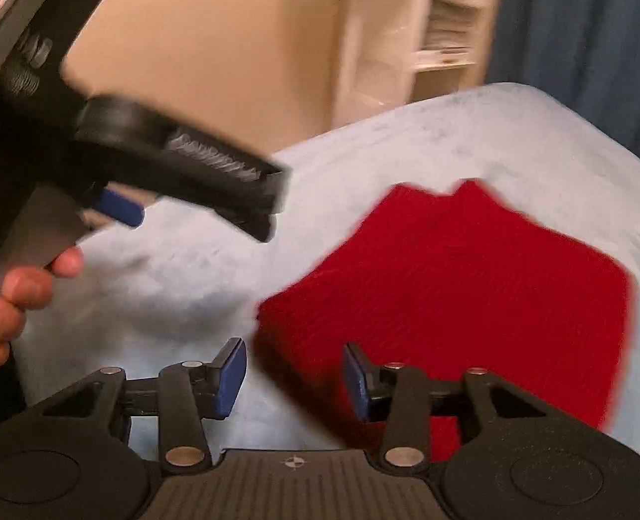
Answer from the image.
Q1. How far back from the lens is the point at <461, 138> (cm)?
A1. Roughly 60.6 cm from the viewpoint.

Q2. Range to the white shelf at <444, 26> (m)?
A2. About 1.032 m.

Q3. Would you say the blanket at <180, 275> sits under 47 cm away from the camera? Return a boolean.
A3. true

